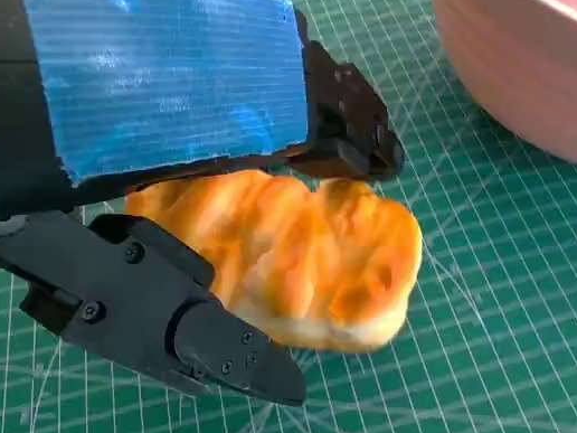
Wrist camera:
When the spot at (495, 188) and the flat golden bread @ (299, 250) are compared by camera distance, the farther is the spot at (495, 188).
Comparing the spot at (514, 403) and the spot at (195, 325), the smaller distance from the camera belongs to the spot at (195, 325).
The spot at (545, 342) appears at a camera distance of 16.7 centimeters.
Measured from the camera, the closer of the spot at (239, 99) and the spot at (280, 273) is the spot at (239, 99).
The spot at (558, 50) sits 12.8 centimeters from the camera.
